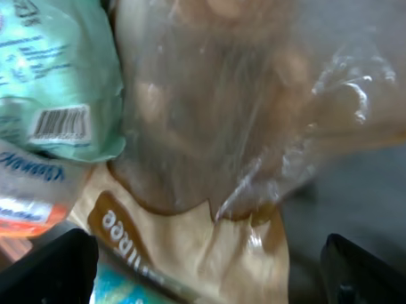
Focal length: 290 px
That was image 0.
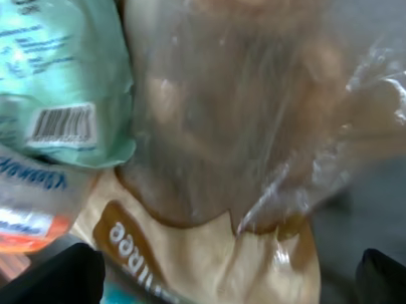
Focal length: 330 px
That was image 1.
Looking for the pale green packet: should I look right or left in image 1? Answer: Left.
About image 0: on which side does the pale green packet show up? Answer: Left.
